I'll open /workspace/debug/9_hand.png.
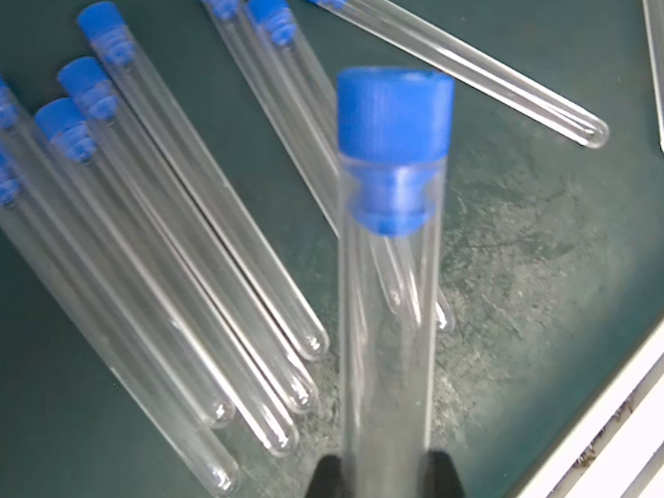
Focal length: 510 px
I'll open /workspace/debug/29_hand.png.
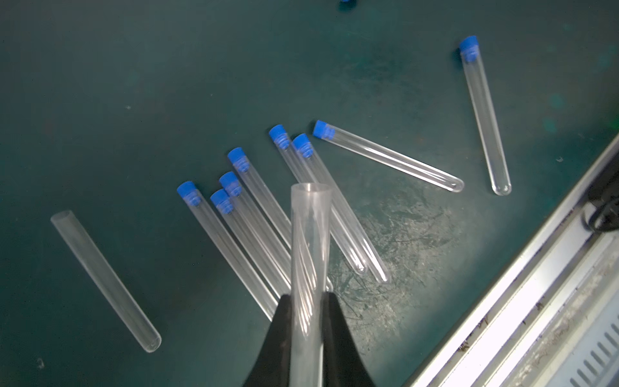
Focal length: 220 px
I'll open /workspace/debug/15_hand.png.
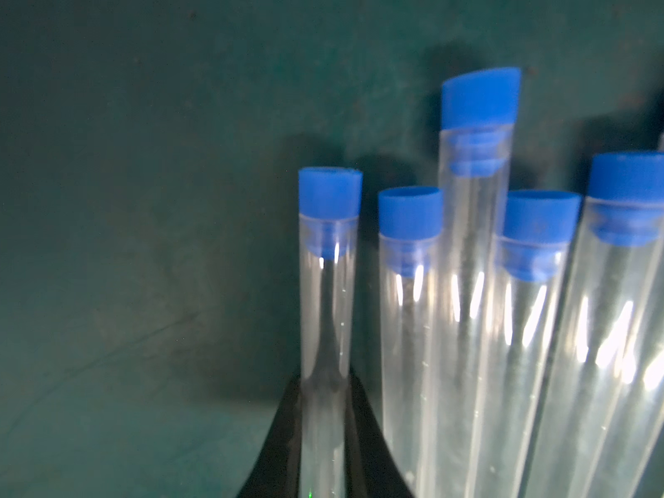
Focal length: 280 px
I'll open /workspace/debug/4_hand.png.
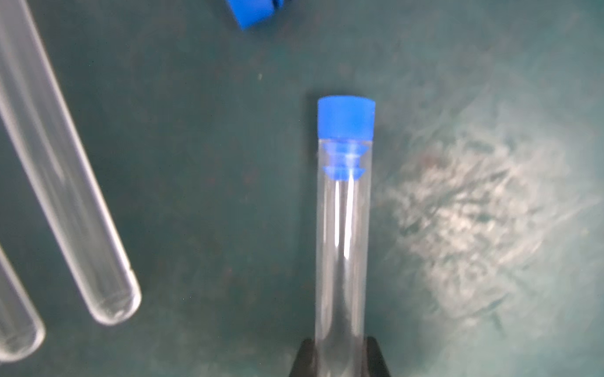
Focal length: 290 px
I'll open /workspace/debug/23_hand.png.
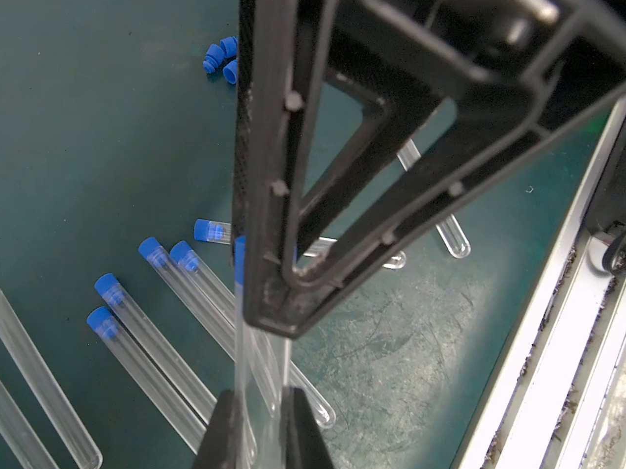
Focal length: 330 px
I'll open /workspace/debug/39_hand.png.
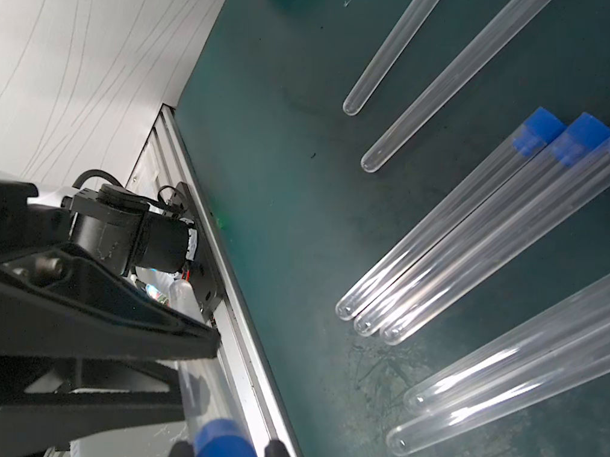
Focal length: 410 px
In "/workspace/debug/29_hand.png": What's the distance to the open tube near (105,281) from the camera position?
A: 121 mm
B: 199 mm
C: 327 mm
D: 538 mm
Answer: B
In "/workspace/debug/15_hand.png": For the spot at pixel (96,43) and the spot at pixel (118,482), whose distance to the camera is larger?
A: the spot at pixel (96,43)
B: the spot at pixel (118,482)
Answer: B
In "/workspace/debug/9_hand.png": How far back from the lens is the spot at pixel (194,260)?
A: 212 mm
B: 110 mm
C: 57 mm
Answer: A
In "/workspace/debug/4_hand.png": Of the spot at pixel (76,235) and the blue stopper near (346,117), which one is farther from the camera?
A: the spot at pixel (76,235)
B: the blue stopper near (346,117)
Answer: A
